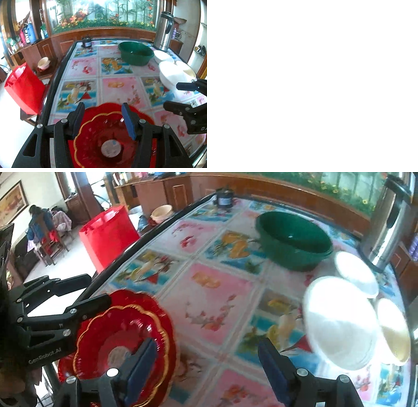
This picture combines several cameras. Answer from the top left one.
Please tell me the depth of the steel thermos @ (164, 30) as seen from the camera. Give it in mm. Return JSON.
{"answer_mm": 378}

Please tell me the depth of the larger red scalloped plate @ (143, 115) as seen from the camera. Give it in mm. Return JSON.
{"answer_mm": 163}

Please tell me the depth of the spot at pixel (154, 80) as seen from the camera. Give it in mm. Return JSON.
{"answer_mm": 296}

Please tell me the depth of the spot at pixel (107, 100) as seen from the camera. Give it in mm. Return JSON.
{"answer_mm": 247}

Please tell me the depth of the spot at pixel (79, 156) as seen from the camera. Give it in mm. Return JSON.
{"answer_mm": 124}

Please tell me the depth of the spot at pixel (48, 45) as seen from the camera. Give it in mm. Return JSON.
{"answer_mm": 1052}

